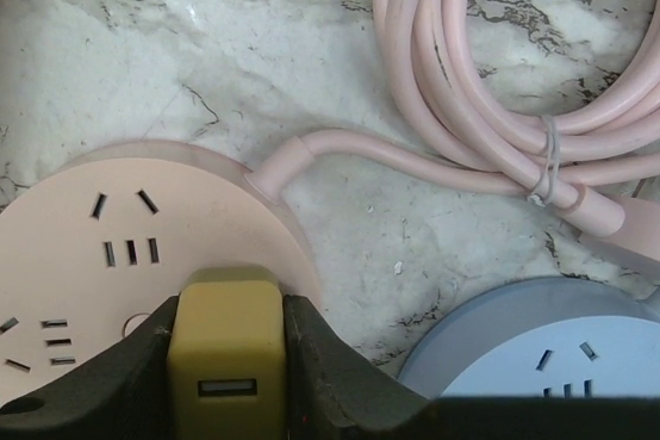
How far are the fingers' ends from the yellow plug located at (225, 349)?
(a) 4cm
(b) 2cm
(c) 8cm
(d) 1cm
a
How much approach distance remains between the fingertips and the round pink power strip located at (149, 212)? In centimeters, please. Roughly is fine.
2cm
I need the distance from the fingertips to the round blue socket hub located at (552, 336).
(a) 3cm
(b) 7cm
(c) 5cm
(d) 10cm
d
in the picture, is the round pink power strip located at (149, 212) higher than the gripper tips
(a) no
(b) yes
b
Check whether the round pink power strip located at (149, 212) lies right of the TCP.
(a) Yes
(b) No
b
